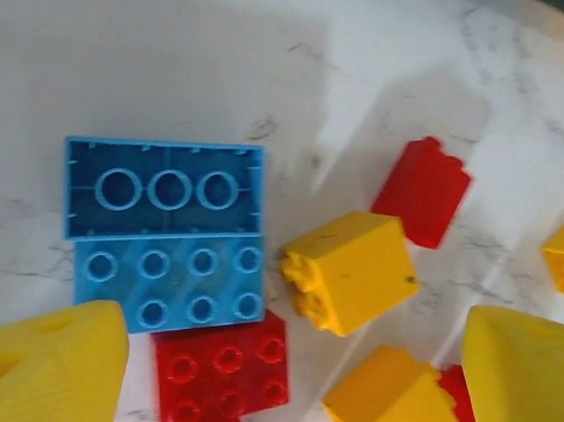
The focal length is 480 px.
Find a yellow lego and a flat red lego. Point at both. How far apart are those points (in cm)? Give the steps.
Yellow lego: at (395, 406), depth ≈ 18.1 cm
Flat red lego: at (222, 377), depth ≈ 16.4 cm
Gap across the image ≈ 6.7 cm
Depth gap = 18.1 - 16.4 = 1.7 cm
Total distance = √(gap across the image² + depth gap²) = √(6.7² + 1.7²) = 6.9 cm
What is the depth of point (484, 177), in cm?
23.9
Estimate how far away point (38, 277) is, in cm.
15.9
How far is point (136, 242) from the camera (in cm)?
15.1
